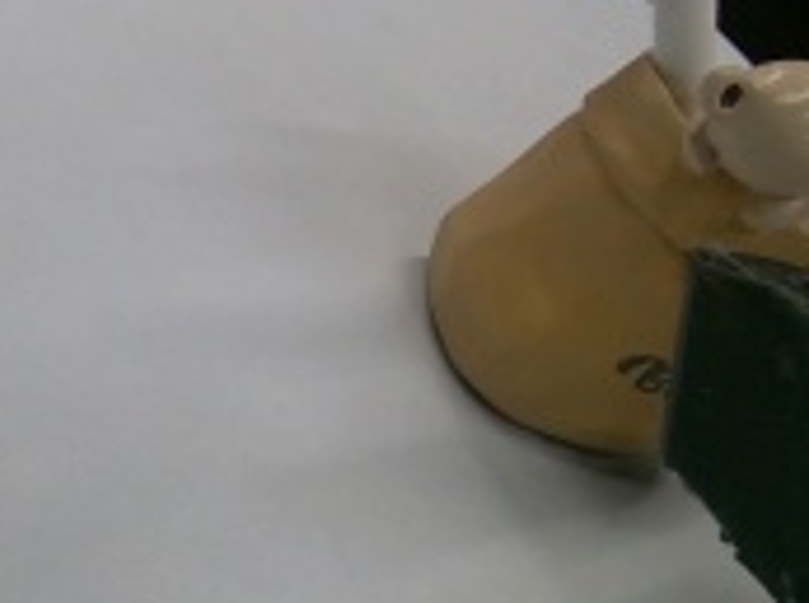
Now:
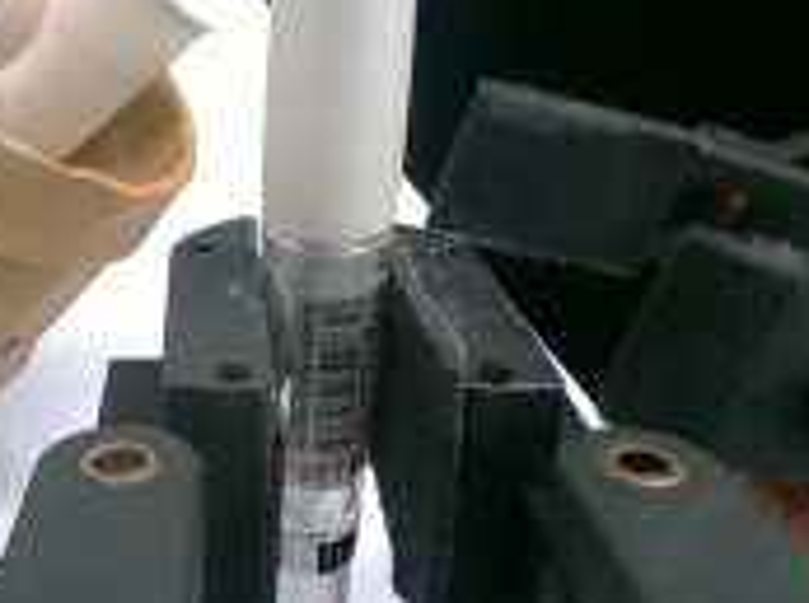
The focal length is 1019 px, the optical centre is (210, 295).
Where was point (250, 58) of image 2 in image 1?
hidden
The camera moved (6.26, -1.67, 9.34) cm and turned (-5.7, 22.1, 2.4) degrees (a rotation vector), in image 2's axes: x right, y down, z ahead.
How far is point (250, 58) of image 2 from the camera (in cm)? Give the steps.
Same point in image 1: hidden, so can't triangulate
Estimated depth ~ 47.5 cm
